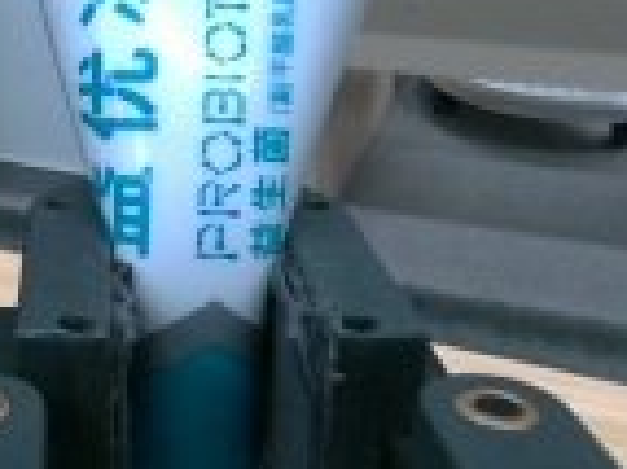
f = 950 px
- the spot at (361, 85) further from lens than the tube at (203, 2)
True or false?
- True
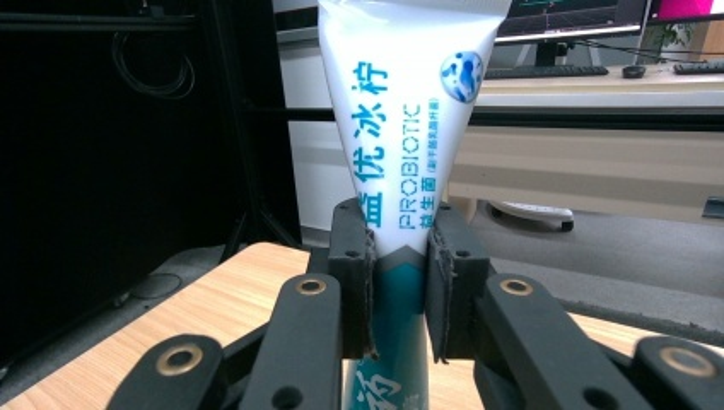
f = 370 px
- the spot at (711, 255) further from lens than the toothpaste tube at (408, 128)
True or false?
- True
